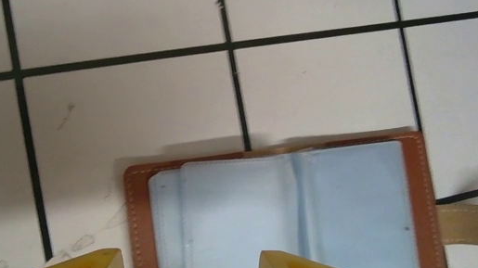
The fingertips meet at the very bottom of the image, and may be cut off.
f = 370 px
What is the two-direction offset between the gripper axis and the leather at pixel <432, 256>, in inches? right: 5.1 and down: 2.8
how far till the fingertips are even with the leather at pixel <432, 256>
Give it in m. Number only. 0.076
